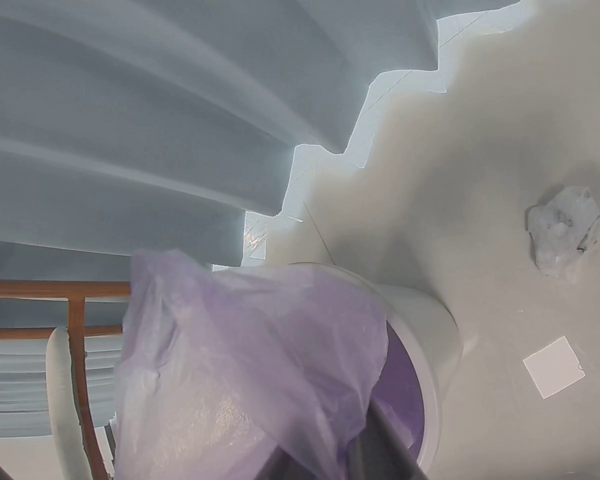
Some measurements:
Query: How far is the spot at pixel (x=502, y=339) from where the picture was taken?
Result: about 0.267 m
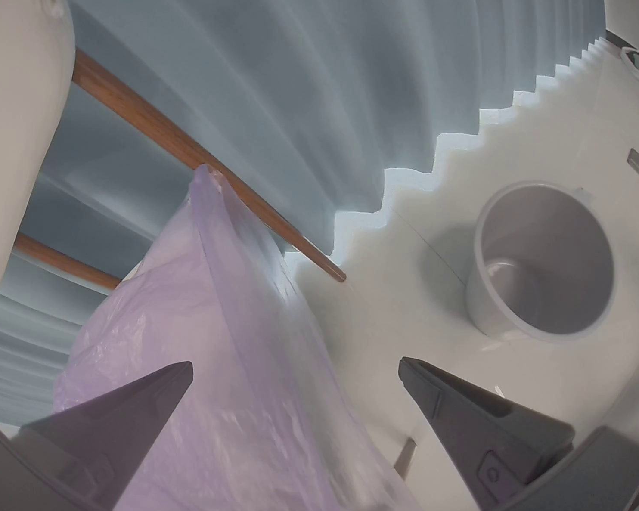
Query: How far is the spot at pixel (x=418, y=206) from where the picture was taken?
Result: about 0.583 m
